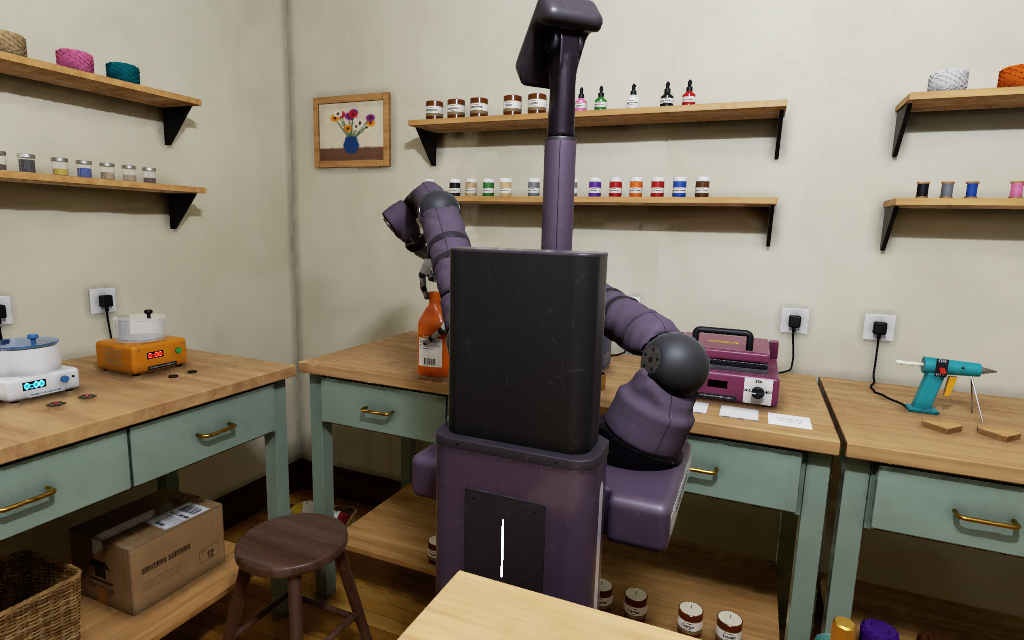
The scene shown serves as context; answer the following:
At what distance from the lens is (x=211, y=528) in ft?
5.88

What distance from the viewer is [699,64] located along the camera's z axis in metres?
1.91

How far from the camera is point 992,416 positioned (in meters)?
1.48

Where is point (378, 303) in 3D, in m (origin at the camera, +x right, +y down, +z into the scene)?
(-0.594, -0.073, 2.552)

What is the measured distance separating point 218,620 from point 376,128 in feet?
6.29

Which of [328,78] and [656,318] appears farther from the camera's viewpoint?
[328,78]

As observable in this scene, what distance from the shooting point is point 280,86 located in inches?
100.07

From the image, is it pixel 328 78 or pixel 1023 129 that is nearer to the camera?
pixel 1023 129

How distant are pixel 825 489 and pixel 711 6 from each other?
1.52m

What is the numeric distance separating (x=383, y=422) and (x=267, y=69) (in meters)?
1.69

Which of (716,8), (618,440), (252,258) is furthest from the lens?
(252,258)

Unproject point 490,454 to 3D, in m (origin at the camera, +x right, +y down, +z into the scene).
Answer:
(-0.031, 0.197, 0.838)

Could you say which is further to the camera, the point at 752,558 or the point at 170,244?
the point at 170,244

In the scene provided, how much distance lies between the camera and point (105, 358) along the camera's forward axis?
166.0cm

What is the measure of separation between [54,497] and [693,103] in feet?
6.42

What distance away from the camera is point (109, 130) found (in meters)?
1.90

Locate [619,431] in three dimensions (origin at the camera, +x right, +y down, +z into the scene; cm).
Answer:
(18.5, 19.2, 98.9)

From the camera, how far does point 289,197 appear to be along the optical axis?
264.6 cm

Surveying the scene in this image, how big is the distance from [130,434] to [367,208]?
4.587ft

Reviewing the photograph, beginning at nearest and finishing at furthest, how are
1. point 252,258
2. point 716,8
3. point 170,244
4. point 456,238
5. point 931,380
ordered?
point 456,238 → point 931,380 → point 716,8 → point 170,244 → point 252,258

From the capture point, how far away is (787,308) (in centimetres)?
189.8

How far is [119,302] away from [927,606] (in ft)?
9.09

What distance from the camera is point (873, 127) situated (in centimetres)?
174.6
